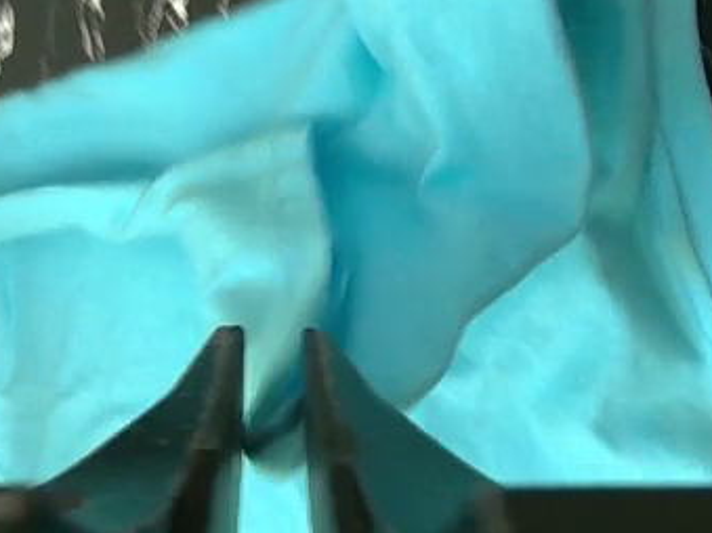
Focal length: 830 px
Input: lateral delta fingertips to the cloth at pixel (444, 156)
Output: 4.6 cm right.
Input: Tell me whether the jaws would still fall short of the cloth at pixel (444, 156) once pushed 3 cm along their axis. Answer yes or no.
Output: Yes.
